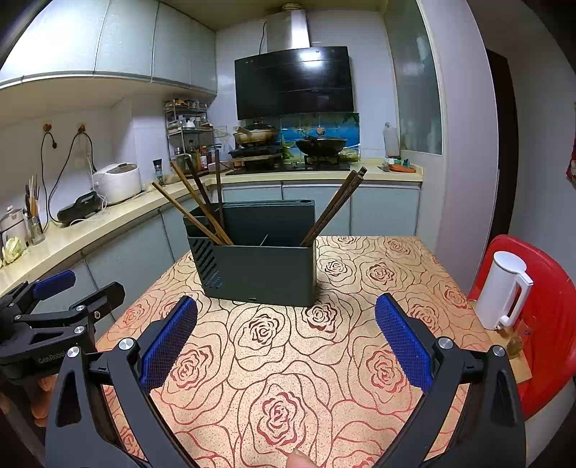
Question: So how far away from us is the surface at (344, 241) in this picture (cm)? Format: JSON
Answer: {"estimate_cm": 57.5}

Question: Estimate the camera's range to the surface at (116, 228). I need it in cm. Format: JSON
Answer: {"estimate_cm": 63.2}

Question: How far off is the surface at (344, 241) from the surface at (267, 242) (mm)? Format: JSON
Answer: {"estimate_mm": 280}

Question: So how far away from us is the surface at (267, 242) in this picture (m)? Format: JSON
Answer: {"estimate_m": 0.366}

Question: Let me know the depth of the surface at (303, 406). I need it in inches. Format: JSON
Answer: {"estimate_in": 7.6}

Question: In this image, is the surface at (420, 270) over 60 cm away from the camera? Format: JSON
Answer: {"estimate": false}

